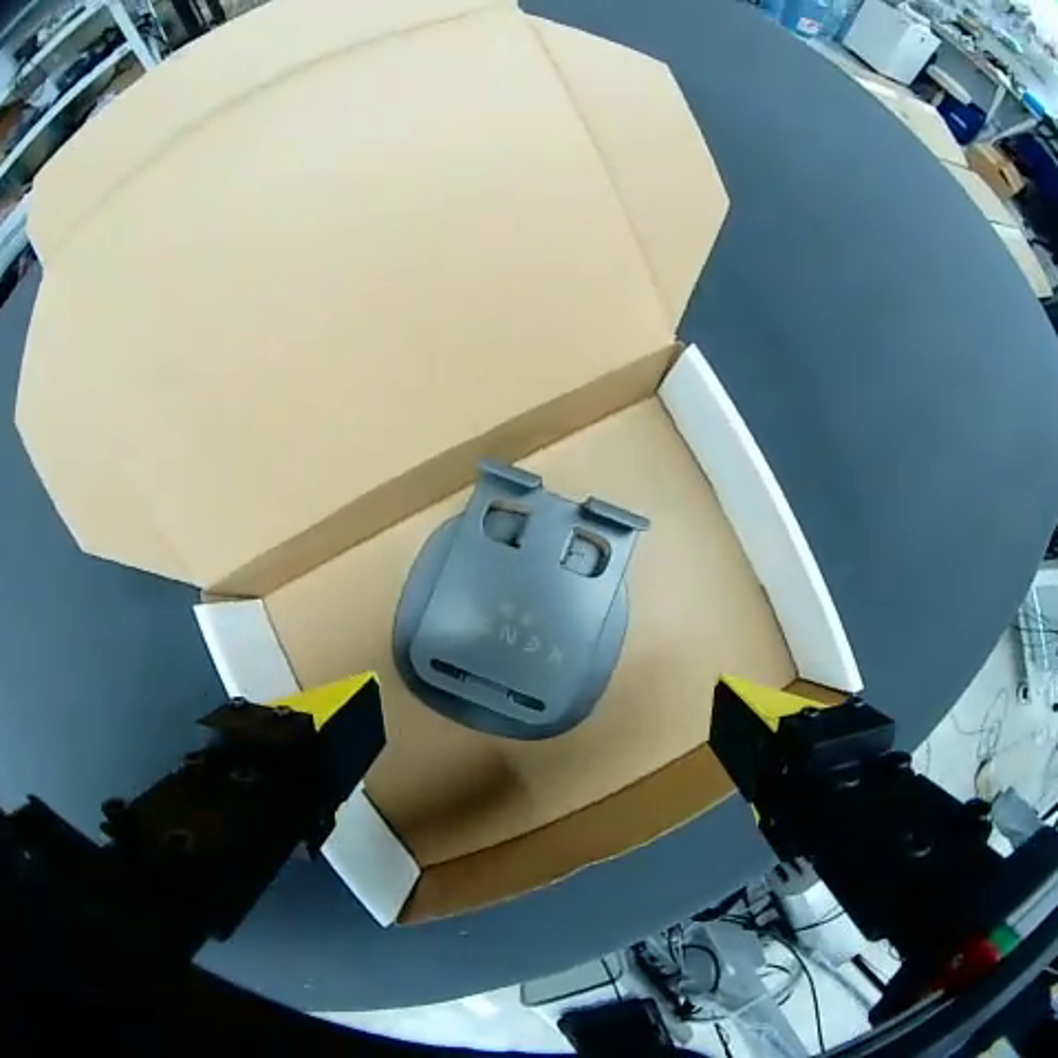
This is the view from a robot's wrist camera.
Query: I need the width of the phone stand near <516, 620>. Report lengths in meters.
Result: Around 0.082m
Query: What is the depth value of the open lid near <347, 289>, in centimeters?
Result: Around 11.0cm
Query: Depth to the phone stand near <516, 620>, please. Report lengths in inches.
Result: Around 5.7in
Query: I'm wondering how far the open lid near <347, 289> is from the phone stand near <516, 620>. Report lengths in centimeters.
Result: Around 11.2cm
